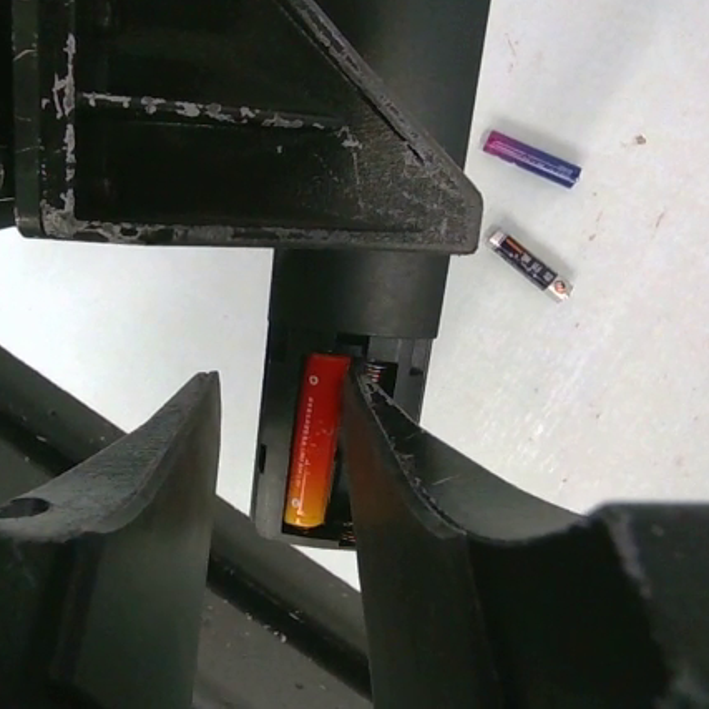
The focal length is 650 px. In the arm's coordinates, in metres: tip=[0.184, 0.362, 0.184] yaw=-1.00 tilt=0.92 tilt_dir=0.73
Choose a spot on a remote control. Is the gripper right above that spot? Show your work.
Remote control: pixel (361, 303)
Going straight down, the gripper lands at: (279, 388)
Gap right in the image ≈ 0.020 m
Gap up in the image ≈ 0.019 m
Image right, in the arm's axes = (cos(yaw), sin(yaw)) = (cos(-1.00), sin(-1.00)) = (0.540, -0.841)
Image up, in the arm's axes = (-sin(yaw), cos(yaw)) = (0.841, 0.540)
Move = gap right × image right + gap up × image up = 0.020 × (0.540, -0.841) + 0.019 × (0.841, 0.540) = (0.027, -0.007) m
Goal = tip + move = (0.184, 0.362) + (0.027, -0.007) = (0.211, 0.355) m
Distance to move = √(0.027² + (-0.007)²) = 0.028 m
Lined up (within 0.02 m)? 0.028 ≥ 0.02, so no
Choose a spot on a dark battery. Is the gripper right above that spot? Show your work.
Dark battery: pixel (527, 264)
Going straight down, the gripper lands at: (279, 388)
Gap right in the image ≈ 0.079 m
Gap up in the image ≈ 0.041 m
Image right, in the arm's axes = (cos(yaw), sin(yaw)) = (cos(-1.00), sin(-1.00)) = (0.540, -0.841)
Image up, in the arm's axes = (-sin(yaw), cos(yaw)) = (0.841, 0.540)
Move = gap right × image right + gap up × image up = 0.079 × (0.540, -0.841) + 0.041 × (0.841, 0.540) = (0.077, -0.044) m
Goal = tip + move = (0.184, 0.362) + (0.077, -0.044) = (0.261, 0.318) m
Distance to move = √(0.077² + (-0.044)²) = 0.089 m
Lined up (within 0.02 m)? 0.089 ≥ 0.02, so no
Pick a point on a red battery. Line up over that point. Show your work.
Red battery: pixel (319, 447)
Going straight down, the gripper lands at: (279, 388)
Gap right in the image ≈ 0.009 m
Gap up in the image ≈ -0.013 m
Image right, in the arm's axes = (cos(yaw), sin(yaw)) = (cos(-1.00), sin(-1.00)) = (0.540, -0.841)
Image up, in the arm's axes = (-sin(yaw), cos(yaw)) = (0.841, 0.540)
Move = gap right × image right + gap up × image up = 0.009 × (0.540, -0.841) + (-0.013) × (0.841, 0.540) = (-0.006, -0.015) m
Goal = tip + move = (0.184, 0.362) + (-0.006, -0.015) = (0.178, 0.347) m
Distance to move = √((-0.006)² + (-0.015)²) = 0.016 m
Lined up to begin with (within 0.02 m)? 0.016 < 0.02, so yes
